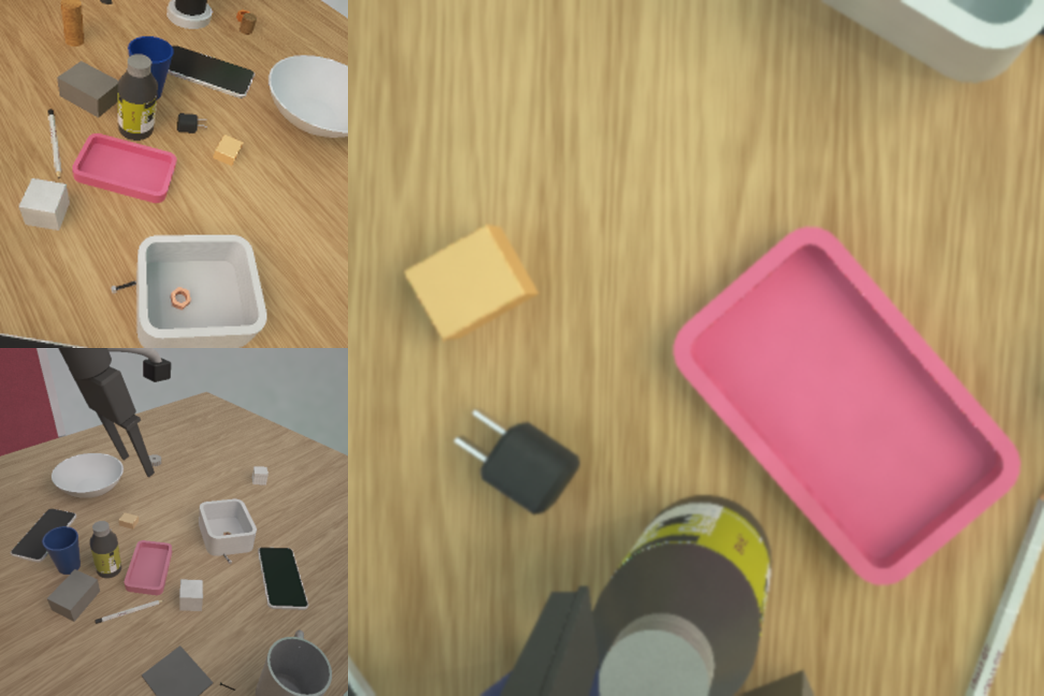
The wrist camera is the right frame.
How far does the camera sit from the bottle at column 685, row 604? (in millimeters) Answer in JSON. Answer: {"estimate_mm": 276}
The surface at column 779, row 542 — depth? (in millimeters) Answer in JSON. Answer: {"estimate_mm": 371}
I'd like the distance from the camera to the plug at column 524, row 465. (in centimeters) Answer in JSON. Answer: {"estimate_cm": 35.7}
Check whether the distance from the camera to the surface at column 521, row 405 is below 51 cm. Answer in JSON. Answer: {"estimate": true}
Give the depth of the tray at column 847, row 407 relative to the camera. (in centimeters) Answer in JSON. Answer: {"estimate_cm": 36.1}
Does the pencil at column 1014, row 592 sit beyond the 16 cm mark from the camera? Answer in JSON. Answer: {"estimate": true}
